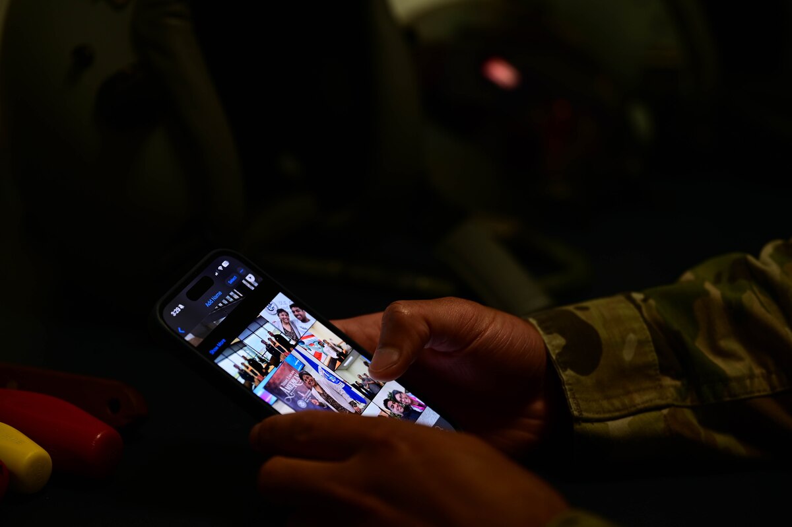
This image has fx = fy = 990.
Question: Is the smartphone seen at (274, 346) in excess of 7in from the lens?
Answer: Yes

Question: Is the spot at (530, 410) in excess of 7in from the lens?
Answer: Yes

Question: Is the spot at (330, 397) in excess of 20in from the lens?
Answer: No

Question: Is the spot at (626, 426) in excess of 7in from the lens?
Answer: Yes

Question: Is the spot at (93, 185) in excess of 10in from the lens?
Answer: Yes

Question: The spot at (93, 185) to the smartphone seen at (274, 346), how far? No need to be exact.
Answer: 15cm

